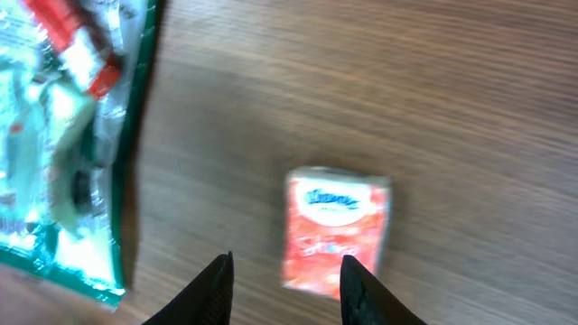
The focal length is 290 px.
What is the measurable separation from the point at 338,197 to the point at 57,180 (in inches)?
7.24

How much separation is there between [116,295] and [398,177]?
0.809 ft

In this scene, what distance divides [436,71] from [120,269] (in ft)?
0.88

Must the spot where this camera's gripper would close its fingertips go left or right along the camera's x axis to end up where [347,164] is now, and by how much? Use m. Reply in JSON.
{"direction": "right", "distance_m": 0.037}

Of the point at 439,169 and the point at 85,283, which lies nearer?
the point at 439,169

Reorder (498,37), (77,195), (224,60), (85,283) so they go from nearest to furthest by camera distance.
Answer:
(498,37) < (224,60) < (77,195) < (85,283)

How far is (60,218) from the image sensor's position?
0.667 ft

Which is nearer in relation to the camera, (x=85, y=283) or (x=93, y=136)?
(x=93, y=136)

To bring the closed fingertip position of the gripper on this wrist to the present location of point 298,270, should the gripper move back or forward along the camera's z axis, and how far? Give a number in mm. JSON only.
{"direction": "forward", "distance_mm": 76}

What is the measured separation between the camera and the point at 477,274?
0.17 metres

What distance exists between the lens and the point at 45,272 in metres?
0.25

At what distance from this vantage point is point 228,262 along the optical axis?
8.7cm

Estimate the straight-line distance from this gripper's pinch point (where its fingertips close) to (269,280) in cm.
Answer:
12.8

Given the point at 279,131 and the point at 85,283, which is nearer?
the point at 279,131

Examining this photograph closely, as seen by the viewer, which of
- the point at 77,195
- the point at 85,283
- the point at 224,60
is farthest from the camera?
the point at 85,283

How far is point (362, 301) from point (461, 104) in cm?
13.1

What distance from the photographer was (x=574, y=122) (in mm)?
143

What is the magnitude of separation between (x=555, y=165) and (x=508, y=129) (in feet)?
0.10

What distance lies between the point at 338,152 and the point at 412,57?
0.215ft

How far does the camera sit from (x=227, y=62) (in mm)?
184

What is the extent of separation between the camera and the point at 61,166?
0.19 m

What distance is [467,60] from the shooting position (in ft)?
0.49

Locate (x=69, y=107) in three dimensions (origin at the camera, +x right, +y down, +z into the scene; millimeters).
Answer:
(-139, -35, 185)

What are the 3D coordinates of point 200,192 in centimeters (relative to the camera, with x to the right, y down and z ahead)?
(-6.2, 2.2, 21.1)

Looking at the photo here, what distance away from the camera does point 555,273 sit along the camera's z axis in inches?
6.30

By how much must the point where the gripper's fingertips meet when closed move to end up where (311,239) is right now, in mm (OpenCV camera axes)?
(14, 9, 69)

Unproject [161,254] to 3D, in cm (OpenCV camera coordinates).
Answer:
(-10.0, 7.4, 23.4)
